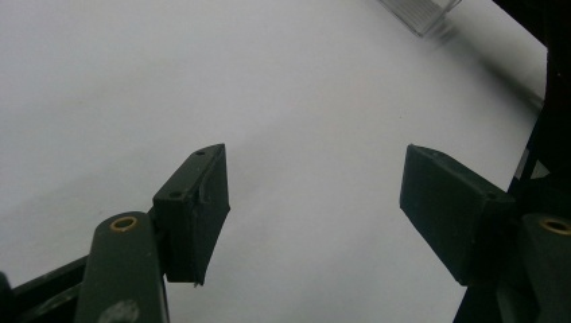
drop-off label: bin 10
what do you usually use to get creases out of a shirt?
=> An iron
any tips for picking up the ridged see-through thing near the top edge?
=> Grip it gently by its edge, since it looks like thin plastic that could crack or flex.
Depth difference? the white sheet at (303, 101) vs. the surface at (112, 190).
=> 7.3 centimeters.
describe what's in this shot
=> Two gripper jaws sit open over a plain, pale surface, with part of a clear ridged object at the top right.
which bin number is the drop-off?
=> The drop-off is bin 10.
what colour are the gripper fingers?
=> Black or very dark
